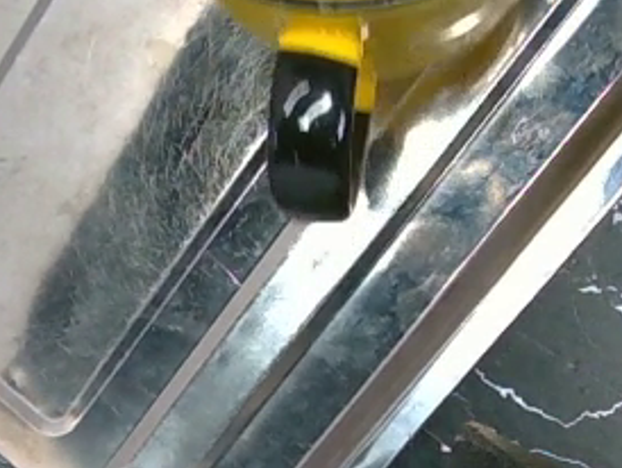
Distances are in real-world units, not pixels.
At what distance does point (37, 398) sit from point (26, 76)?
0.105 metres

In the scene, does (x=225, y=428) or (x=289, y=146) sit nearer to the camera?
(x=289, y=146)

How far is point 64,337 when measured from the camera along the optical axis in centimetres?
28.3

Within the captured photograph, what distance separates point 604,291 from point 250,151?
109 millimetres

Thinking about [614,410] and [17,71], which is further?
[17,71]

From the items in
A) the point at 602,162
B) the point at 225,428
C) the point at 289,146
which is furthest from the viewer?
the point at 225,428

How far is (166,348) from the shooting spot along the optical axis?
278 mm

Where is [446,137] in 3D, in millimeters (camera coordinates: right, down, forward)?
(37, -27, 265)

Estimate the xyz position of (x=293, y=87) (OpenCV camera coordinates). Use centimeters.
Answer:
(-0.3, -2.5, 16.1)

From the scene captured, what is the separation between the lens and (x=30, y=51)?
11.12 inches

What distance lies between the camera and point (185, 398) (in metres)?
0.278

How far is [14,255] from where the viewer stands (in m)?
0.285

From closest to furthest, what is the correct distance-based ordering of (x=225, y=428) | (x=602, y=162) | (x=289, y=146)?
(x=289, y=146) → (x=602, y=162) → (x=225, y=428)

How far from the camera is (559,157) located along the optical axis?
0.854ft

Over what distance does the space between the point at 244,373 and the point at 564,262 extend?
98 mm

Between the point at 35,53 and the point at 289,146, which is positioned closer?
the point at 289,146

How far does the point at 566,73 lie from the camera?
0.260 m

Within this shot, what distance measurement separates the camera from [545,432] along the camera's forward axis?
263 mm

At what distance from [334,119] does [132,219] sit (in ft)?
0.439

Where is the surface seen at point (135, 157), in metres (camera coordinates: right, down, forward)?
(-0.055, -0.024, 0.278)

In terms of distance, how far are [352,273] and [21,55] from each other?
0.126m

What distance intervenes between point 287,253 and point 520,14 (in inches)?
3.63

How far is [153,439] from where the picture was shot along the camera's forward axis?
280 millimetres
